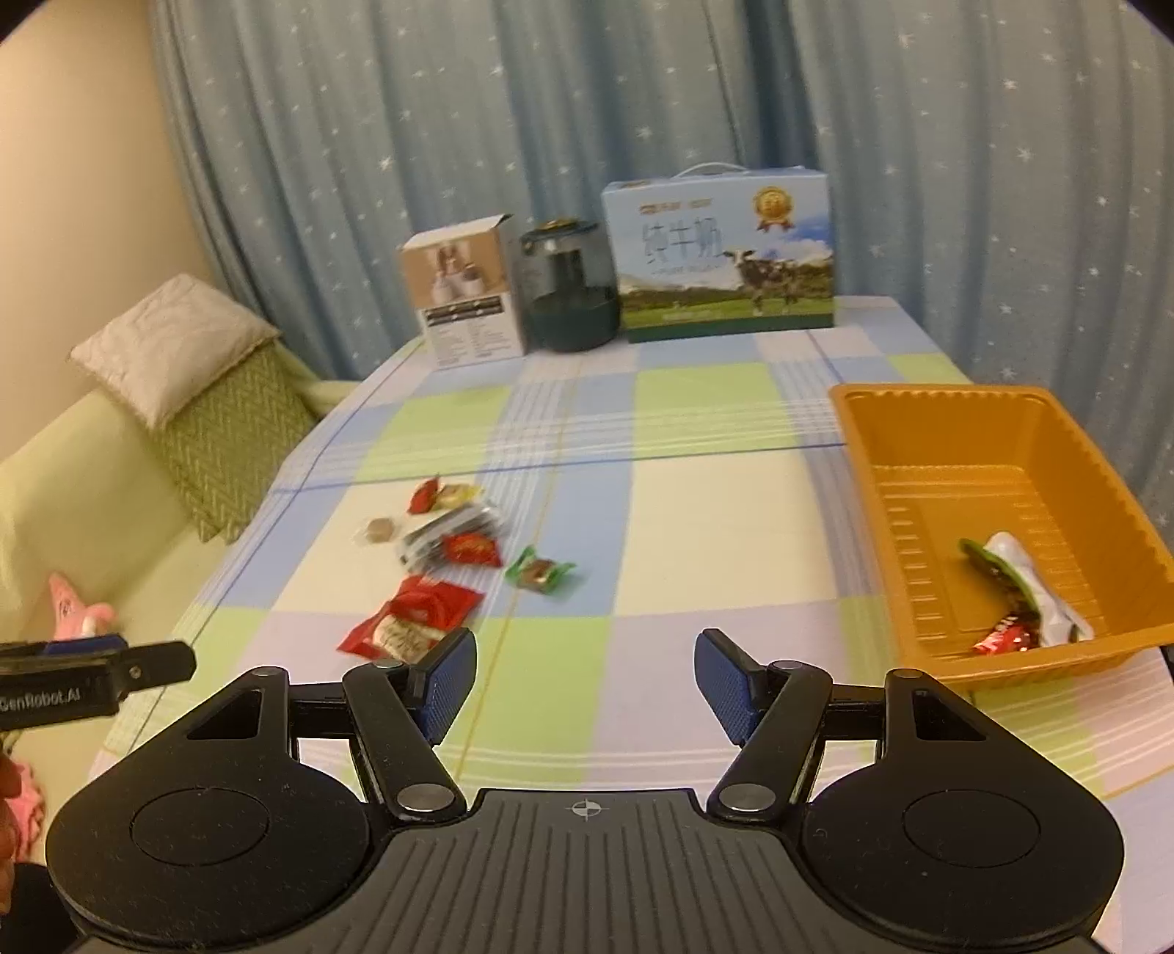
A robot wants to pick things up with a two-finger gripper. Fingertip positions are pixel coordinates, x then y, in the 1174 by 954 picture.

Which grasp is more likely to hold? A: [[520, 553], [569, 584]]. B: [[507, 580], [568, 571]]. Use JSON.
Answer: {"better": "A", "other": "slips"}

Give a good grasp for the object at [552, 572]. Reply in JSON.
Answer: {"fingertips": [[518, 597], [555, 555]]}

